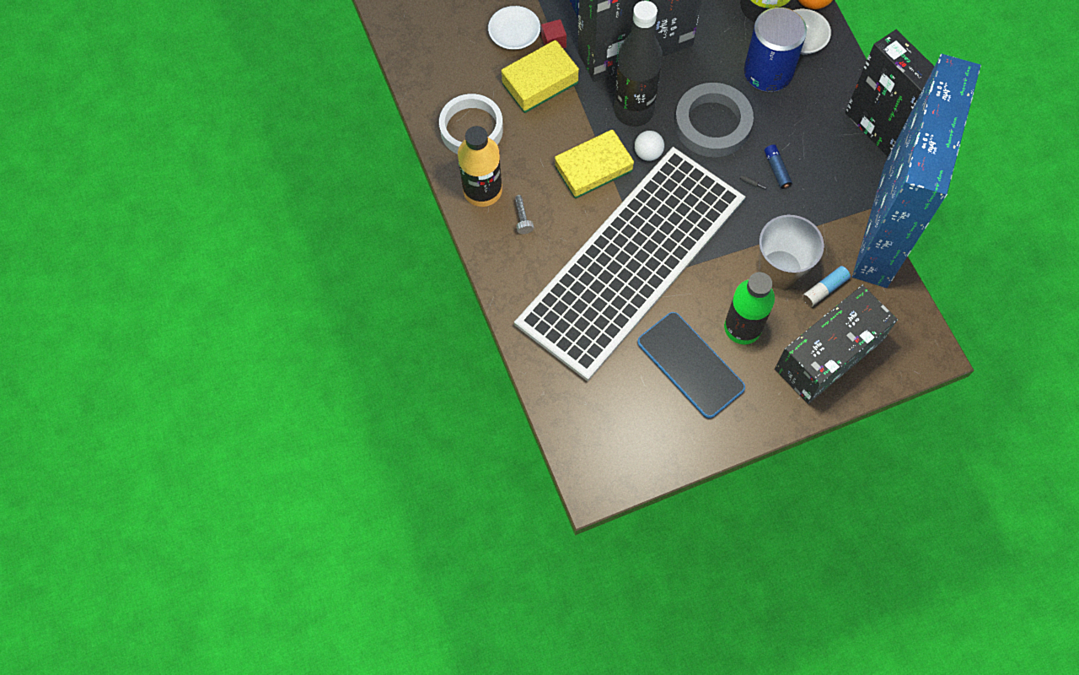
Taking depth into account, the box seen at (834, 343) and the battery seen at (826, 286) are 0.12 metres apart.
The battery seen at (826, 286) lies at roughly 1.59 metres from the camera.
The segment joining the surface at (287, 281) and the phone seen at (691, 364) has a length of 1.18 metres.
